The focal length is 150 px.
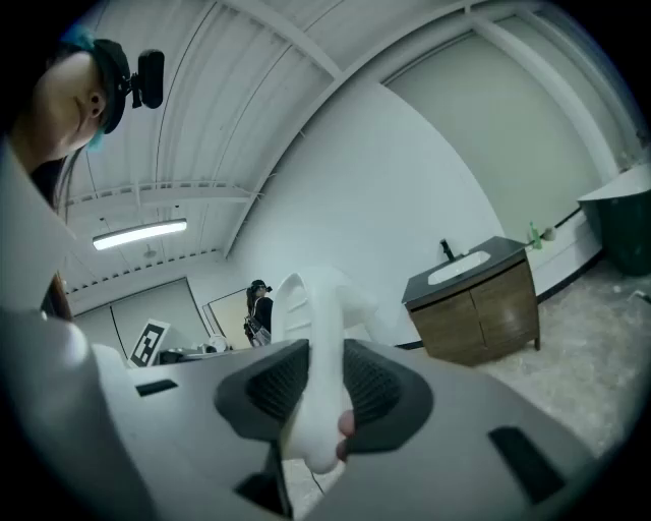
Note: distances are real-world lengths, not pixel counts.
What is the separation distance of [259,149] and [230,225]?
62.12 inches

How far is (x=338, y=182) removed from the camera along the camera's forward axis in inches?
55.42

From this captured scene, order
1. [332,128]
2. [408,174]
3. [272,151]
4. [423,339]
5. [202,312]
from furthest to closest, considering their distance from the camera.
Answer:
[202,312]
[272,151]
[332,128]
[408,174]
[423,339]

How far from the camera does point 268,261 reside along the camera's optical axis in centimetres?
234.3

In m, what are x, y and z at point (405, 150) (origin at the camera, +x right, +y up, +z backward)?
(0.635, 0.898, -1.006)

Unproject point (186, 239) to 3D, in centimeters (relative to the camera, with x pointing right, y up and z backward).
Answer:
(-242.0, 36.6, -209.5)

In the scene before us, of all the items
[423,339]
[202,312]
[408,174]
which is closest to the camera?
[423,339]

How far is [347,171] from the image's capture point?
1327 mm

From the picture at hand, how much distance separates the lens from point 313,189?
158.2cm

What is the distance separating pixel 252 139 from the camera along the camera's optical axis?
137.2cm

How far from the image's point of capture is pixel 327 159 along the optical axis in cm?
140.8

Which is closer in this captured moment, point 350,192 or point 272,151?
point 350,192

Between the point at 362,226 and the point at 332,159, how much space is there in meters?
0.758

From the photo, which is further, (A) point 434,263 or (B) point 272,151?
(B) point 272,151

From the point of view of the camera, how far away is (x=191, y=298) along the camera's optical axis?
7.892 ft

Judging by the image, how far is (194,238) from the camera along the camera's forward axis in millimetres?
2220

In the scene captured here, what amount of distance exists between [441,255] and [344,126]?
148.5cm

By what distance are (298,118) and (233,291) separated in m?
3.090

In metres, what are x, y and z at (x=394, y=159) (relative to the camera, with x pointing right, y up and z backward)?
(0.556, 0.841, -1.077)

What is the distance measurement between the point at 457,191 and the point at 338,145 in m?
1.144

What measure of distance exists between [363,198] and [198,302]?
126.63 inches

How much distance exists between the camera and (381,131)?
1058 millimetres
